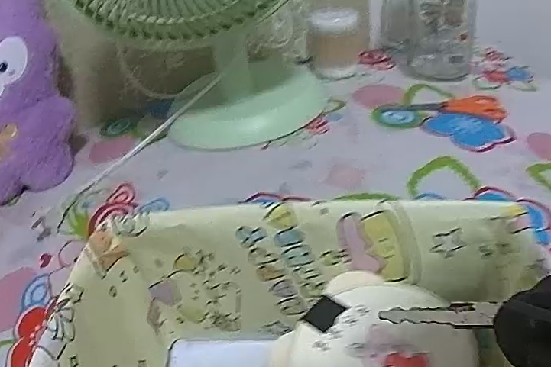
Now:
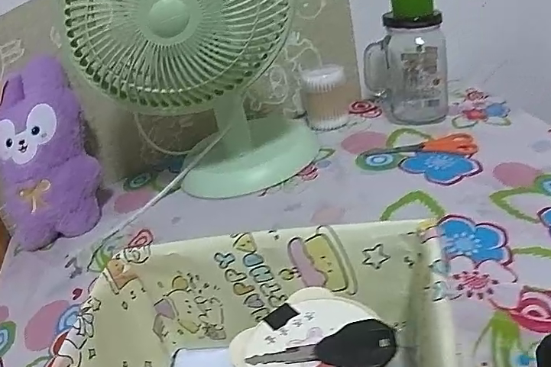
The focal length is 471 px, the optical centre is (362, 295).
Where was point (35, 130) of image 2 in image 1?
[2, 67]
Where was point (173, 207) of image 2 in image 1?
[158, 159]
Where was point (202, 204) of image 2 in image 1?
[194, 155]
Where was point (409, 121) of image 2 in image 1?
[427, 77]
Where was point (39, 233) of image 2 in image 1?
[2, 186]
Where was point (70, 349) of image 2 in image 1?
[45, 361]
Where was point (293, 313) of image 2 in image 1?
[340, 307]
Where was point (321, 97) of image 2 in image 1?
[331, 42]
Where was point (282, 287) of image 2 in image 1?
[322, 273]
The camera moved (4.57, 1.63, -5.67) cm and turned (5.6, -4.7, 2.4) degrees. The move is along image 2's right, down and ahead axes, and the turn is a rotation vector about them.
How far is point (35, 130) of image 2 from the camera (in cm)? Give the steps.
Same point in image 1: (2, 67)
Lens distortion: too large to triangulate
Depth ~ 41.2 cm
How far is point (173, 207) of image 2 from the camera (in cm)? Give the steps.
Same point in image 1: (158, 159)
Lens distortion: too large to triangulate
Depth ~ 48.9 cm
